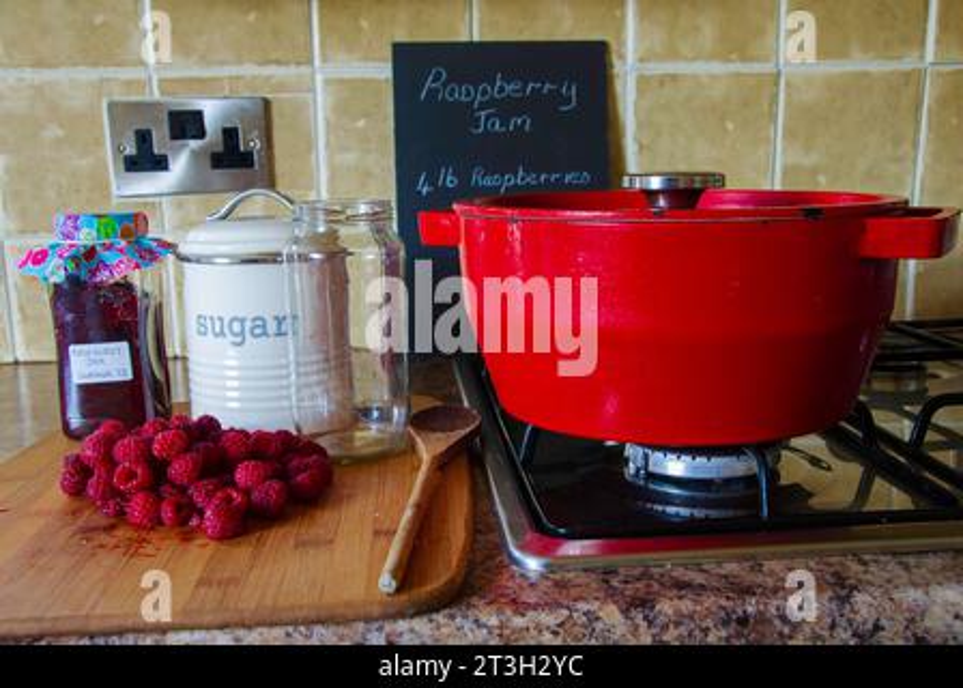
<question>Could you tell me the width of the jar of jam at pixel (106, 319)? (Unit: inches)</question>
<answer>2.9</answer>
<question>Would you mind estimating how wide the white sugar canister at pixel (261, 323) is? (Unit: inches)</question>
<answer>4.3</answer>
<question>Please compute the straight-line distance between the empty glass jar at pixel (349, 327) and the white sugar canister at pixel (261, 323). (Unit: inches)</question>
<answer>2.7</answer>
